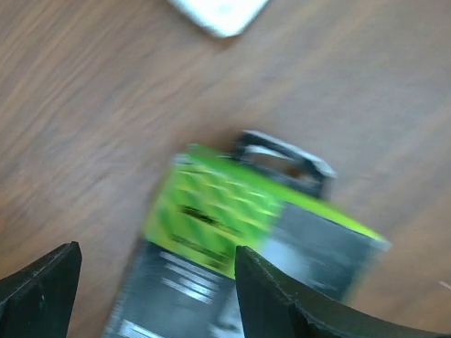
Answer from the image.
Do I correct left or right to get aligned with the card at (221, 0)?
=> Right
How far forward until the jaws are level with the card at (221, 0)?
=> 10.2 centimetres
